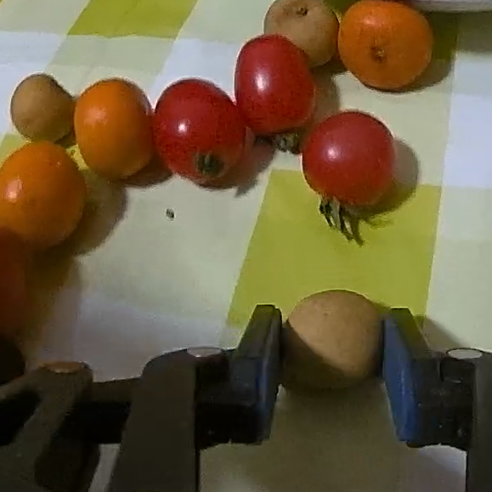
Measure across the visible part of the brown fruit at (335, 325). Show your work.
Real size ≈ 2.3 cm
Edge pixels: (334, 390), (336, 289)
Apparent size = √((336 − 334)² + (390 − 289)²) = 101 px
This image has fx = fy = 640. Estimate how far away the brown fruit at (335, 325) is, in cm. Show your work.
Depth = focal length × real size ÷ apparent size = 640 × 2.3 ÷ 101 = 14.6 cm
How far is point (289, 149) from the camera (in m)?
0.215
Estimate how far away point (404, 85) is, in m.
0.228
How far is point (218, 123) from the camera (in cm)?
19.7
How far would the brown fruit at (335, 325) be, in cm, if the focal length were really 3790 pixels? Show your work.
Depth = focal length × real size ÷ apparent size = 3790 × 2.3 ÷ 101 = 86.3 cm
